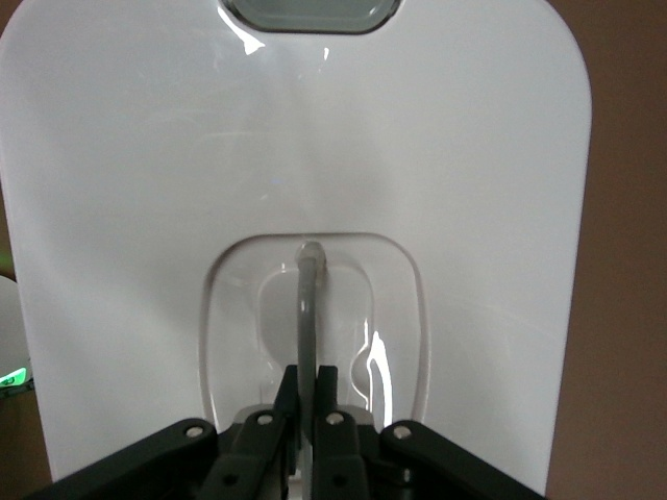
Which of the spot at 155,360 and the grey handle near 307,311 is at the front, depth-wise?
grey handle near 307,311

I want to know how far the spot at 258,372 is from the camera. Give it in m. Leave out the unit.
0.182

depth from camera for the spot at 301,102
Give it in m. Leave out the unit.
0.160

